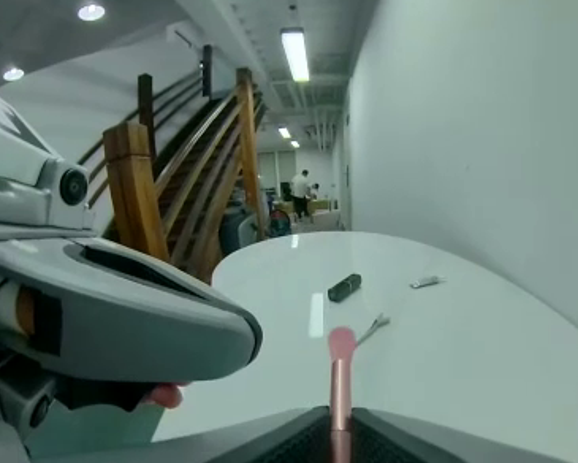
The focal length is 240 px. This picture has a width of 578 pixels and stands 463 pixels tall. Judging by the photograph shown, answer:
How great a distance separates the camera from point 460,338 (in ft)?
0.696

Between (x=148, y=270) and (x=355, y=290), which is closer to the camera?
(x=148, y=270)

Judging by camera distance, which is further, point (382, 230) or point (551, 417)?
point (382, 230)

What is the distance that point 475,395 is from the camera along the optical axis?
13.5 centimetres

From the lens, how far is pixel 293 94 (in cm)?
380.1

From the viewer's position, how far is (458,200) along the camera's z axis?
54.9 centimetres

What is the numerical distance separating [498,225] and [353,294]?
34.4 centimetres

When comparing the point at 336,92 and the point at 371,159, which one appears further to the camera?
the point at 336,92

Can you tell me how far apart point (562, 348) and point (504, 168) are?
36.2 centimetres

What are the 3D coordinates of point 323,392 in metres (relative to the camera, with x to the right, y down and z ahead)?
(0.027, 0.145, 0.184)

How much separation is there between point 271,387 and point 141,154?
4.140 feet

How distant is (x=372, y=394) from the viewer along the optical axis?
170 millimetres

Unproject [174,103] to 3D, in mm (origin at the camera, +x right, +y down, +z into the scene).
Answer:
(-1881, -2104, 3837)

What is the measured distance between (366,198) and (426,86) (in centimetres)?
133.6

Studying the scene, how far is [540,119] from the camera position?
262 millimetres

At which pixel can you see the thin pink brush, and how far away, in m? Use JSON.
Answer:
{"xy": [341, 371], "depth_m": 0.108}

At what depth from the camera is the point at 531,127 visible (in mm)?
287

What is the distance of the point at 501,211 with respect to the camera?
37.4 centimetres
